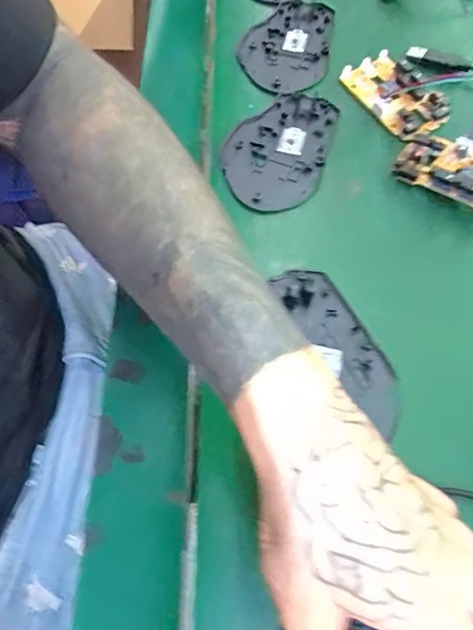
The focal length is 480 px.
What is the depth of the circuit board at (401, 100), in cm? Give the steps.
Edges: (363, 59), (434, 130)
Physical size ≈ 7.6 cm
Size in the image = √((434 - 363)² + (130 - 59)²) = 100 px
Depth = focal length · physical size / size in the image = 480 · 7.6 / 100 = 36.5 cm
